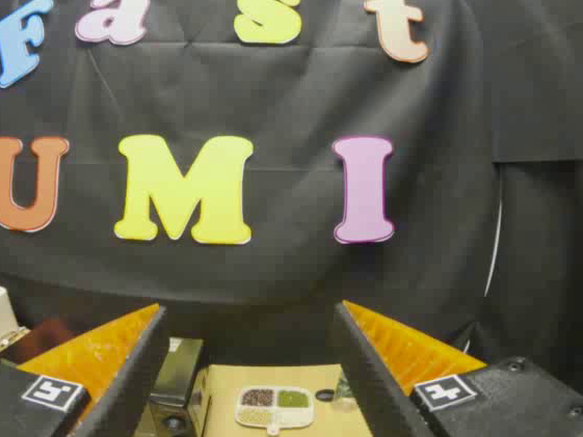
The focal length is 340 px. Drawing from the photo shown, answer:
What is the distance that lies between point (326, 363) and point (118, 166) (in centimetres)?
79.3

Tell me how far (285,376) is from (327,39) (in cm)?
96.7

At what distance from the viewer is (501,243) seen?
797 millimetres

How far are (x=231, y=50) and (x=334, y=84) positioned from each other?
0.28 m

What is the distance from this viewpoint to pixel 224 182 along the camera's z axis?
763mm

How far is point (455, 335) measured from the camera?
2.797ft

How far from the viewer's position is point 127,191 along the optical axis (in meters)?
0.73

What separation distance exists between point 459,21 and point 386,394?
1.15 m

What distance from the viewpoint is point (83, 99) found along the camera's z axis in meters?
0.69

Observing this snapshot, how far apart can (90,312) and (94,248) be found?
7.85 inches

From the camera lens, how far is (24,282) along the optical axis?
68.3 centimetres

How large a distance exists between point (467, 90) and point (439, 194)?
356mm

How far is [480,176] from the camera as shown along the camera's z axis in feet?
2.68

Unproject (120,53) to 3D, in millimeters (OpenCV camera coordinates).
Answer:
(-448, -493, 699)

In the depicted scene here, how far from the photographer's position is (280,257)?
0.79 meters

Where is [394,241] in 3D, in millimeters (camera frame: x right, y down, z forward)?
(258, 69, 810)

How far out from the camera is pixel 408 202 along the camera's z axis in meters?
0.81

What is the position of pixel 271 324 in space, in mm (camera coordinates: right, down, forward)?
(-42, 302, 799)
